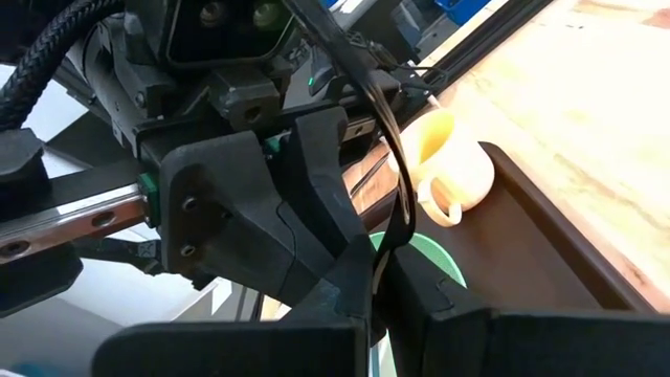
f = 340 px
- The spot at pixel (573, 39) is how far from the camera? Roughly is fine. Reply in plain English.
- 41cm, roughly.
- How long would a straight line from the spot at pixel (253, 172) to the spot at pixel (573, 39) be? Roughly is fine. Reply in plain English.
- Roughly 46cm.
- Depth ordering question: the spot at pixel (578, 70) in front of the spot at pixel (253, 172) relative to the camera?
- no
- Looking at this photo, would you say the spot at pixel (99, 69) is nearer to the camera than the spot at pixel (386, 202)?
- yes
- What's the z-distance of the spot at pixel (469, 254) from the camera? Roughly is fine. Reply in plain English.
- Its depth is about 32cm.
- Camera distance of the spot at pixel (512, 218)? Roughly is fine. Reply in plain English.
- It's roughly 31cm from the lens.
